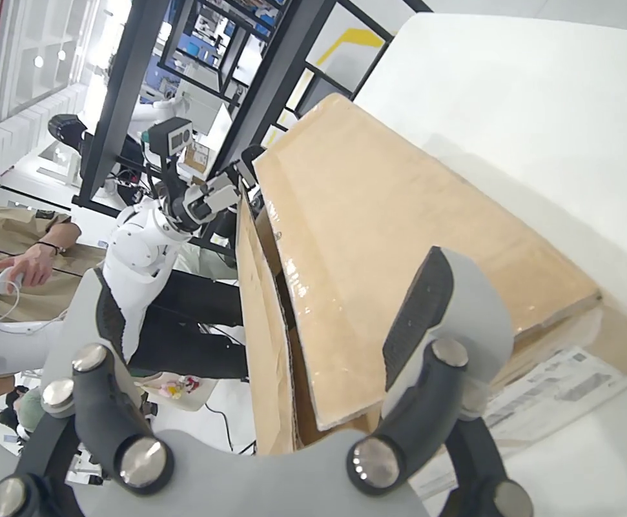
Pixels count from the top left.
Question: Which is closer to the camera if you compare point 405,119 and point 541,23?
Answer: point 541,23

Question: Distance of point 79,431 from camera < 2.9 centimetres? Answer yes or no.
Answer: no

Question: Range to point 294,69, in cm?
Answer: roughly 67.8 centimetres

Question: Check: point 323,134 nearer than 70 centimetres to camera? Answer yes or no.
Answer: yes

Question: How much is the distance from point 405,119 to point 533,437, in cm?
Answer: roughly 41.0 centimetres

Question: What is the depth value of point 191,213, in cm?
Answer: roughly 41.8 centimetres

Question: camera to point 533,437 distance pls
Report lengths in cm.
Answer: roughly 23.5 centimetres

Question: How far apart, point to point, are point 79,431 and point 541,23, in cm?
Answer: roughly 49.8 centimetres

